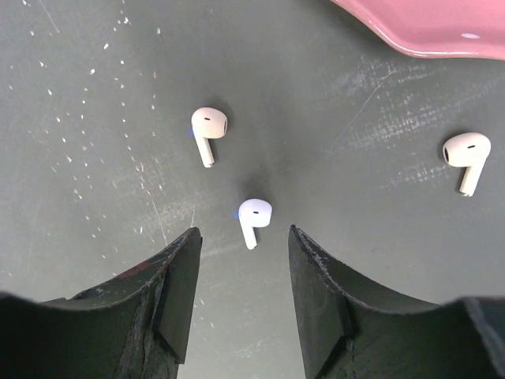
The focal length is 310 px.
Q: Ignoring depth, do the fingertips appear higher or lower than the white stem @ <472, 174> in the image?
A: Lower
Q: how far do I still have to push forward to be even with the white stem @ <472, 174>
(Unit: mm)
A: 20
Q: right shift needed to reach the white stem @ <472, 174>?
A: Yes
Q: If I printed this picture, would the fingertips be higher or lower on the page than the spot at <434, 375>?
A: Higher
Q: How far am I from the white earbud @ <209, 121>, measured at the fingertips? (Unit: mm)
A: 57
